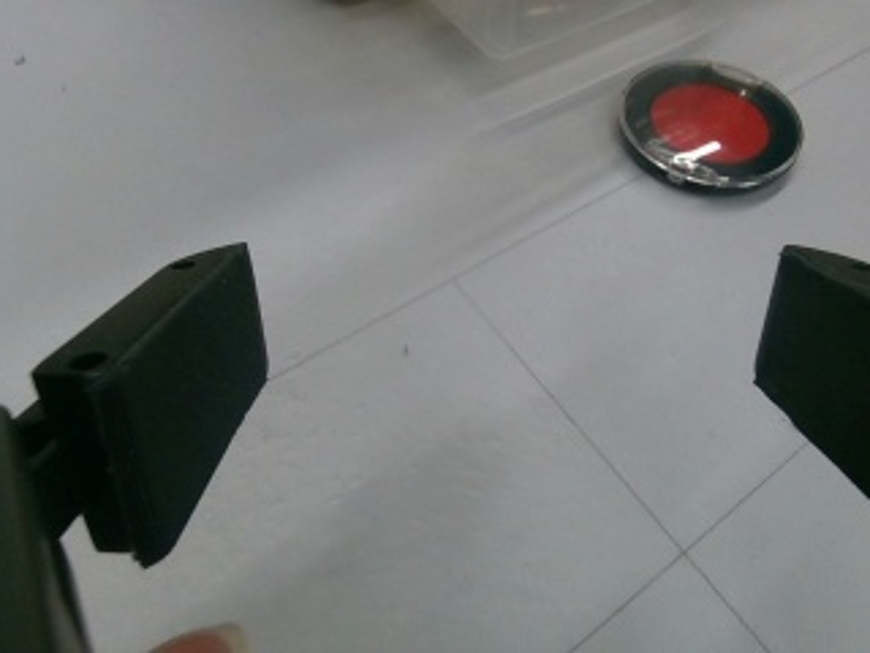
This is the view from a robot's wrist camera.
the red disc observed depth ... 20.4 centimetres
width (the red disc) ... 3.9 centimetres
